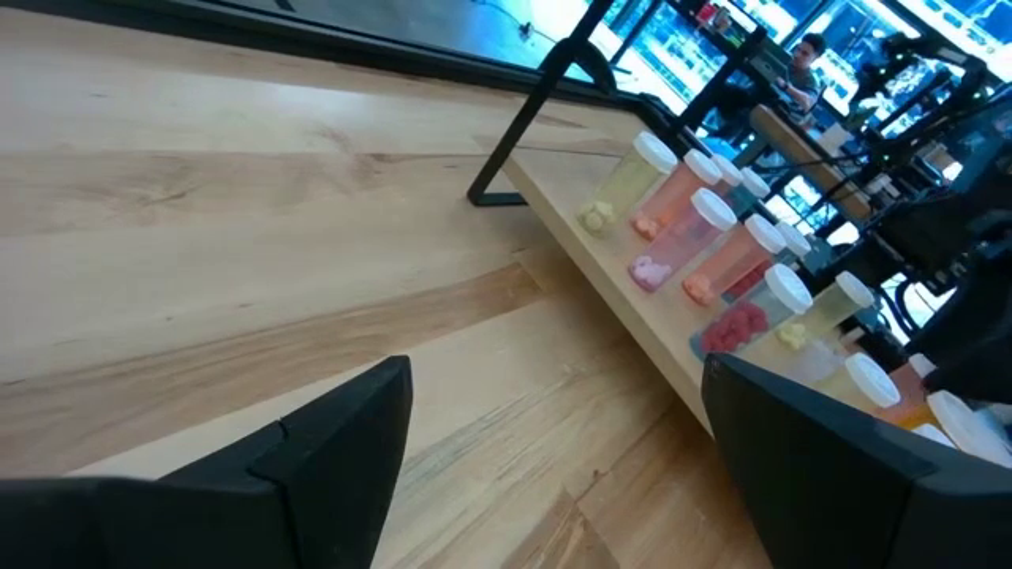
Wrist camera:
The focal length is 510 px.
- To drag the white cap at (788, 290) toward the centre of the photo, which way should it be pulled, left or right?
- Left.
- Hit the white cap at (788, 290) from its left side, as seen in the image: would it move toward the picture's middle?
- No.
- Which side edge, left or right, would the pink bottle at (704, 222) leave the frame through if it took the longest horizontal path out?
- Left.
